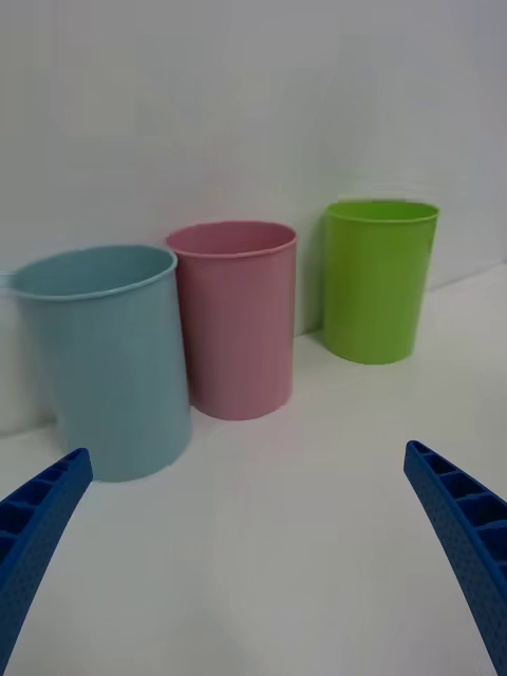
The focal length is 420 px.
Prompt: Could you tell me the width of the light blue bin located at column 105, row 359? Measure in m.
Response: Maybe 0.149 m.

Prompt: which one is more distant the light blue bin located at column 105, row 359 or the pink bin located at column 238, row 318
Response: The pink bin sits farther back.

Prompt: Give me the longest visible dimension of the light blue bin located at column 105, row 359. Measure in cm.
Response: It's about 26.5 cm long.

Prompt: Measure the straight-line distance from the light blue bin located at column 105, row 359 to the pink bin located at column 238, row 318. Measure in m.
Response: Looks like 0.156 m.

